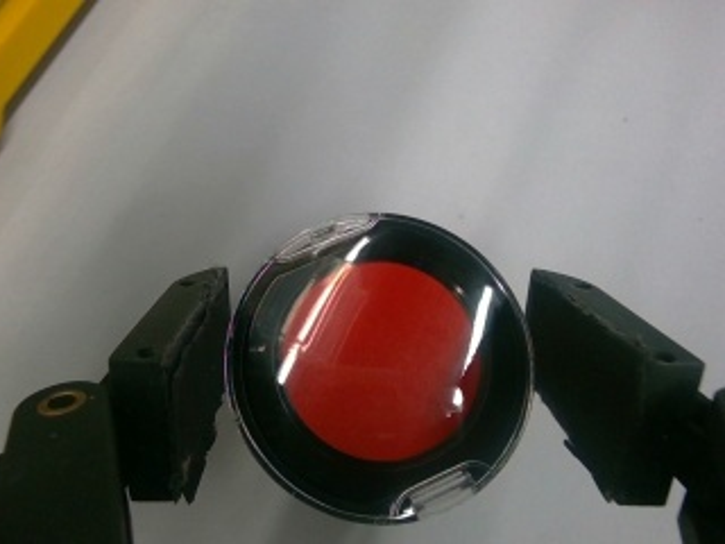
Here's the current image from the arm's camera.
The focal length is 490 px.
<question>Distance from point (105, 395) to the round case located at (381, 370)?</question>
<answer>4.3 cm.</answer>
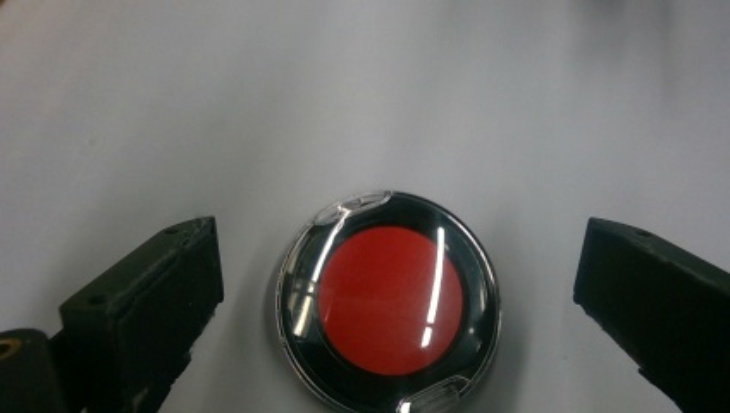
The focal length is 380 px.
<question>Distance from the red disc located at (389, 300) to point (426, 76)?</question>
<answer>8.8 cm.</answer>
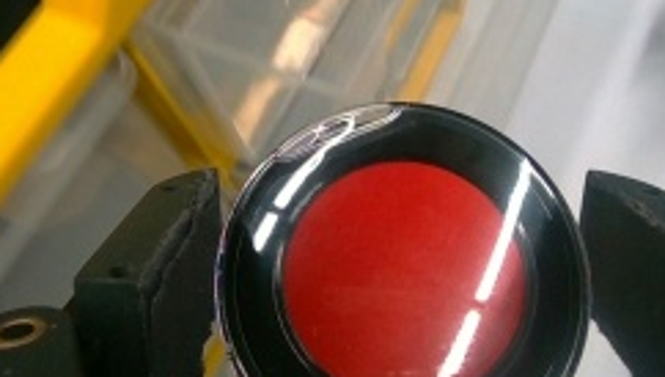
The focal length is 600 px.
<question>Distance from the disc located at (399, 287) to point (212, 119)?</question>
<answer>12.2 cm.</answer>
